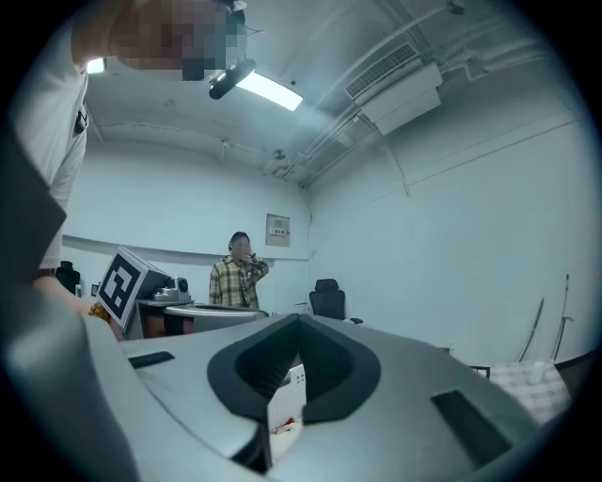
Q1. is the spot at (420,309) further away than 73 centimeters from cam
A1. Yes.

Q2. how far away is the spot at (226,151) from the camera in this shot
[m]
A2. 1.906

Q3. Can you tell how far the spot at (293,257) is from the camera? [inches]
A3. 93.9

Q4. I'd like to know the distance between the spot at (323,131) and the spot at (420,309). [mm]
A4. 2401

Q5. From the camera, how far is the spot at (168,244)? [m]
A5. 1.408

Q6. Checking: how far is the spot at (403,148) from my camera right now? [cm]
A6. 132.6

